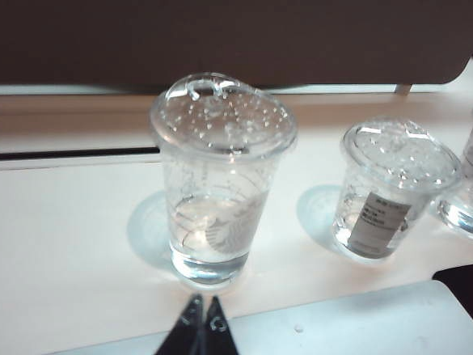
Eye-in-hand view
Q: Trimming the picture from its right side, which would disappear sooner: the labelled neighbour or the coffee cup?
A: the labelled neighbour
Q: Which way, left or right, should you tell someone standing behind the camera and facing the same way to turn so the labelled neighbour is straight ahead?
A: right
